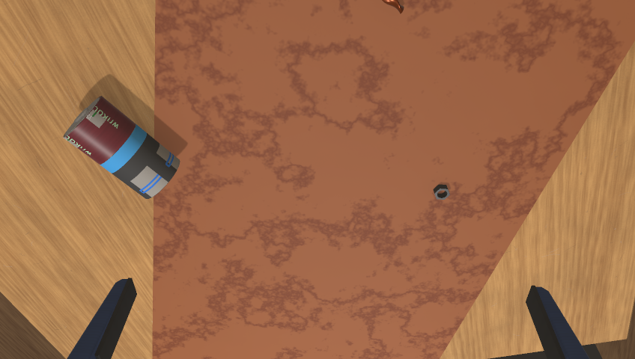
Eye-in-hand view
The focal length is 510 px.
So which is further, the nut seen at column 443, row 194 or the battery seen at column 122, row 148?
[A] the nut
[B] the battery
A
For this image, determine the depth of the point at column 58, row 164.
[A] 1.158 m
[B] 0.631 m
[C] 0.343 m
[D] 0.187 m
C
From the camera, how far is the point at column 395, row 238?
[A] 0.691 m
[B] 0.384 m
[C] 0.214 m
B
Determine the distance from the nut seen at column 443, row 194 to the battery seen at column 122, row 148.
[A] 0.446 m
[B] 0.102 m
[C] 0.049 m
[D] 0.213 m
D
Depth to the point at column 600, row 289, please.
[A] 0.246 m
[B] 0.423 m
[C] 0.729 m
B
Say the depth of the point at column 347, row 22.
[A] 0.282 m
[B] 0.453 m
A
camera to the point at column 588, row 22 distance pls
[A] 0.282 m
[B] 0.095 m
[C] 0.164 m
A
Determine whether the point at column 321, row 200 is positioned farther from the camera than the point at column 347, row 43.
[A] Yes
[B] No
A
